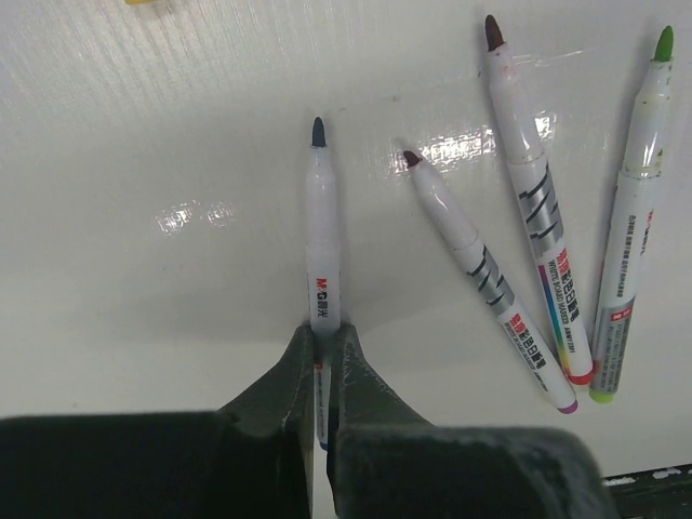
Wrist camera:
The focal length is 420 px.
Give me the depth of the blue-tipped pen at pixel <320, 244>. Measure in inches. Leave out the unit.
4.7
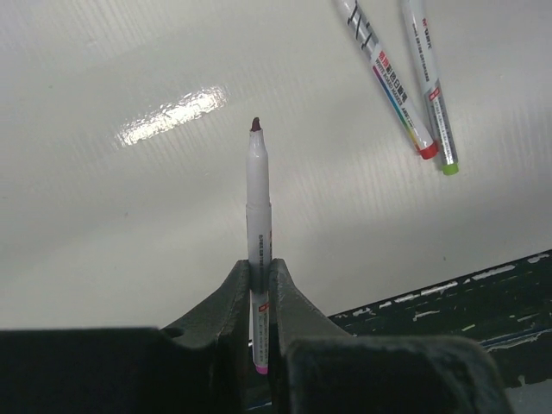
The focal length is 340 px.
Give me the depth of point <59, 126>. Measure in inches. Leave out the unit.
8.0
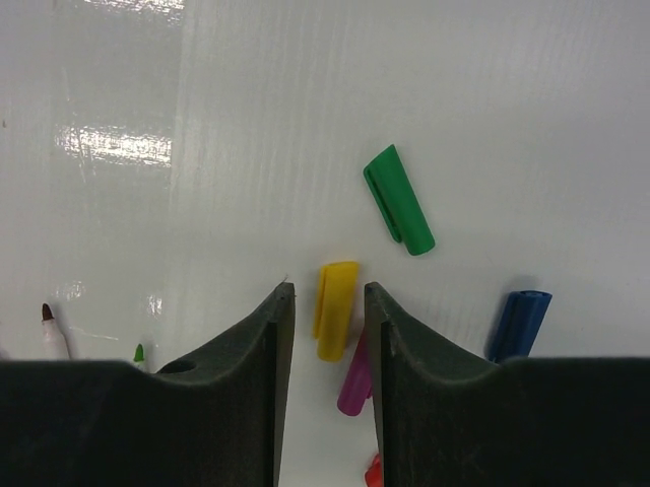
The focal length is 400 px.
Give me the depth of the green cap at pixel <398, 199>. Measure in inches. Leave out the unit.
5.8
